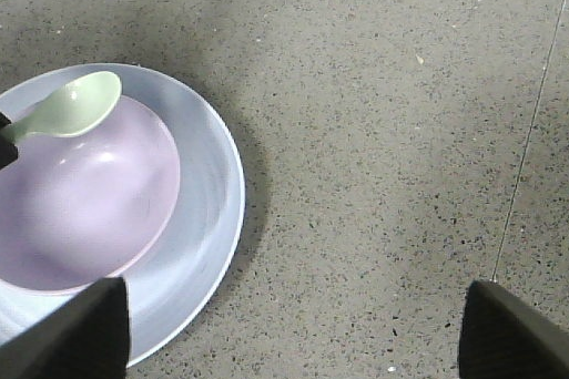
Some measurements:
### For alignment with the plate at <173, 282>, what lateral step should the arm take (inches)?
left 3.3 inches

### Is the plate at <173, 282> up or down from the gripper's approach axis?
down

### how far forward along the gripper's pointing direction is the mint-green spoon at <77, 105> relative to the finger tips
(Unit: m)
0.211 metres

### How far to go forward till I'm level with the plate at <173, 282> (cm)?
21.7 centimetres

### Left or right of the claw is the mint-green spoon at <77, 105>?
left

